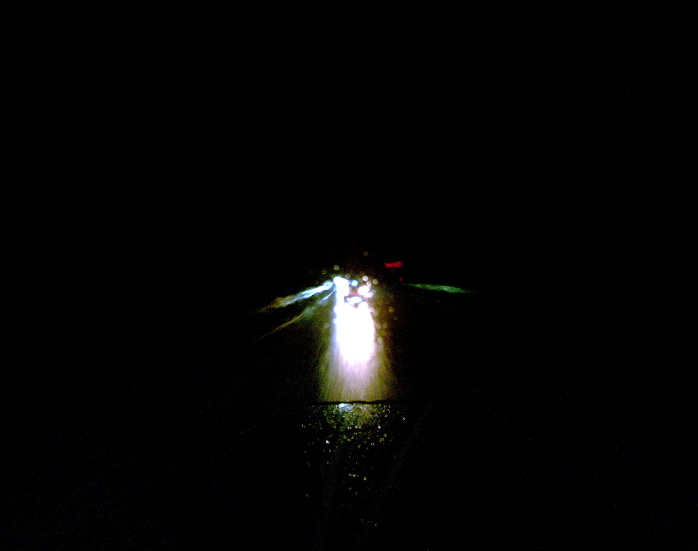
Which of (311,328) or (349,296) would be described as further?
(349,296)

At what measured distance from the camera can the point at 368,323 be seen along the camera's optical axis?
8984mm

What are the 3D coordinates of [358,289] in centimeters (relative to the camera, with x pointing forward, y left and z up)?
(1776, -56, -81)

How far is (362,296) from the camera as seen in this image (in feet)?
58.2

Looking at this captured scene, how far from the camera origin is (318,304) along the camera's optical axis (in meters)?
15.3

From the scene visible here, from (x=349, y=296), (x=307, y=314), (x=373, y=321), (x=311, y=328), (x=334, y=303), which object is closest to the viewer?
(x=311, y=328)

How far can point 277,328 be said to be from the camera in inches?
329

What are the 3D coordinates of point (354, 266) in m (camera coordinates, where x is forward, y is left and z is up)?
(17.72, -0.29, 0.85)

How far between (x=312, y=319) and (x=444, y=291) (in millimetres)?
10729

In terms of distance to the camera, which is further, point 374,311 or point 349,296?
point 349,296

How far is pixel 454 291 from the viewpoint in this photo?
51.8ft

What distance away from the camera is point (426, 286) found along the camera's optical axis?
21353 millimetres

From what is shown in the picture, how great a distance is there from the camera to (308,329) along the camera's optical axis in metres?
8.21

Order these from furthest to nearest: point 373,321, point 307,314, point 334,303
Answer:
point 334,303, point 307,314, point 373,321

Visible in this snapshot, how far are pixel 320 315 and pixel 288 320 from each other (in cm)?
161

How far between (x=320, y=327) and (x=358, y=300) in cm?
936

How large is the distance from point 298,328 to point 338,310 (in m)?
4.42

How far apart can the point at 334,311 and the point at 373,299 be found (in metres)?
6.28

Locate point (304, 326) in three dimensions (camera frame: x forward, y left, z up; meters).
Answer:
(8.79, 1.66, -1.73)

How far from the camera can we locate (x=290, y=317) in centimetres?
1066

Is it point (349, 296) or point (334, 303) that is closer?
point (334, 303)

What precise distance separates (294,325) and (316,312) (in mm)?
3077

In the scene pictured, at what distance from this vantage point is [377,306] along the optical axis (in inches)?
545
